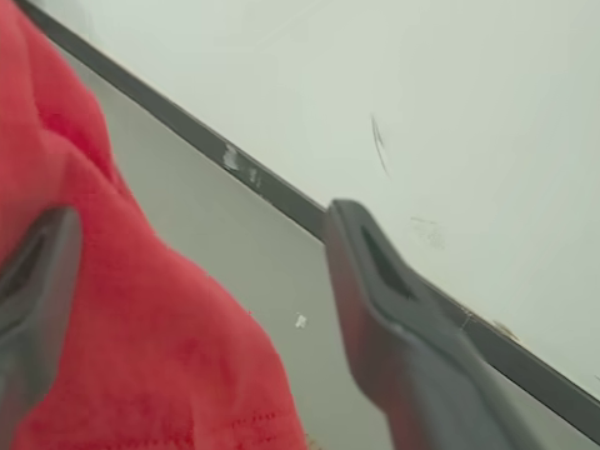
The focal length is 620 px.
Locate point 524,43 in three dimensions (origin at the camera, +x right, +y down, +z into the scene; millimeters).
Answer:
(168, -139, 501)

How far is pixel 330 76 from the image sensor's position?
2.092 ft

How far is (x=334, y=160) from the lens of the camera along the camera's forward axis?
69.8 centimetres

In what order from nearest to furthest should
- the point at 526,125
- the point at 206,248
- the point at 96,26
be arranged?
the point at 526,125 → the point at 206,248 → the point at 96,26

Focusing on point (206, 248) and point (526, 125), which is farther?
point (206, 248)

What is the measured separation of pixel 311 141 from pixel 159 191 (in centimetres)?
21.2

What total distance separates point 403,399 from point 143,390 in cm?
6.0

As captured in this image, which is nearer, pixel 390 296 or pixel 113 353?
pixel 390 296

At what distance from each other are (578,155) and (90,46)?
2.277ft

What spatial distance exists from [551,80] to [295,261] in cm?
33.9

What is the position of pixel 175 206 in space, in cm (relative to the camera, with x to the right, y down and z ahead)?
(-15.5, -2.3, 76.4)

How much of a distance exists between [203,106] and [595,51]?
0.466 metres

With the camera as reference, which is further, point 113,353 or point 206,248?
point 206,248

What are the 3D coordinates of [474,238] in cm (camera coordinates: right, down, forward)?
(16.3, 1.2, 63.0)

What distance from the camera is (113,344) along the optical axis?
11.5 cm

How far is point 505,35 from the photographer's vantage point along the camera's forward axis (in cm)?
50.6

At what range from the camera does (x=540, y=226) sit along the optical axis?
1.896ft

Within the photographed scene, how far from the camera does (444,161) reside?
60.5cm

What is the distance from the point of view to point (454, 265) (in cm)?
66.3

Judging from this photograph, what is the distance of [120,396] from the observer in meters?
0.118

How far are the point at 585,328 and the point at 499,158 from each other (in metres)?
0.172

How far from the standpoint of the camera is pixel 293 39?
25.43 inches

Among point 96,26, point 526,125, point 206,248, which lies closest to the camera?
point 526,125
